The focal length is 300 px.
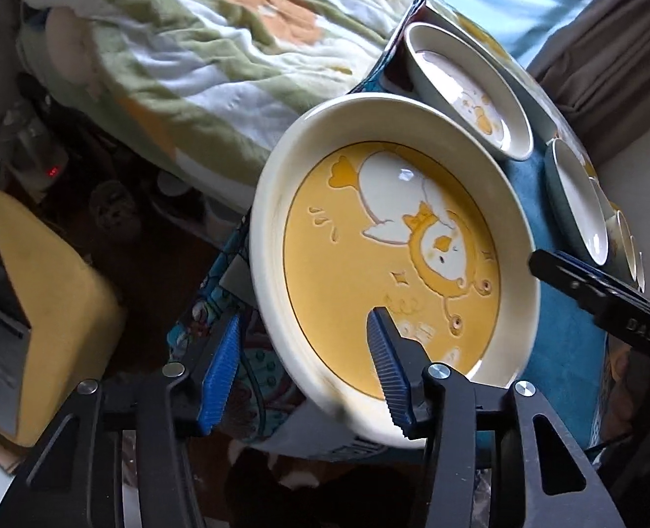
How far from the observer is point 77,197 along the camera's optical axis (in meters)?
0.621

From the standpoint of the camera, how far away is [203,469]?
62.3 centimetres

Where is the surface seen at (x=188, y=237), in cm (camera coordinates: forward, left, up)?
(79.2, 38.3, 7.1)

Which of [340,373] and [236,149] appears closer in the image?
[340,373]

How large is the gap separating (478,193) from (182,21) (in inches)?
17.87

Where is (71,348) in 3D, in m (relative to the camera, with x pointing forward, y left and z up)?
(0.337, 0.389, -0.145)

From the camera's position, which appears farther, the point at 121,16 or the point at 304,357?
the point at 121,16

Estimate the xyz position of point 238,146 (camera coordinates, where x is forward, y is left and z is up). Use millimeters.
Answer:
(379, 118, 158)

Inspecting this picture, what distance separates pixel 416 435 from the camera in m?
0.068

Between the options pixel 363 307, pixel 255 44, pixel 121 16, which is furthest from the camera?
pixel 255 44

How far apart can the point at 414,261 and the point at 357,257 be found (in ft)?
0.129

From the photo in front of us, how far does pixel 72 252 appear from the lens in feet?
1.198

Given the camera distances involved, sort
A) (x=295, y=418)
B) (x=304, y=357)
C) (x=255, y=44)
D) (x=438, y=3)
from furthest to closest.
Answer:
1. (x=438, y=3)
2. (x=255, y=44)
3. (x=295, y=418)
4. (x=304, y=357)

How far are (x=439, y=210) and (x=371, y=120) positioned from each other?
2.99 inches

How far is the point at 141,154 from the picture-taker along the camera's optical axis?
1.495 ft

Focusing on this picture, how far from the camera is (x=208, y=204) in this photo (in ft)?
2.401

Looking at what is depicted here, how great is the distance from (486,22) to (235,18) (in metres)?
1.296

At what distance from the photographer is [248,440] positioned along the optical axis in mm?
154

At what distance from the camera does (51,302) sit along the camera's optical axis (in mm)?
324

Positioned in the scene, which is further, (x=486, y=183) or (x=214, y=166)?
(x=214, y=166)

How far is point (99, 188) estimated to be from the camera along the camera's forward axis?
61.1 centimetres

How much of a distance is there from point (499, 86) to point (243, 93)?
1.110 feet

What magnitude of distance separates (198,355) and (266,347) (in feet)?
0.162
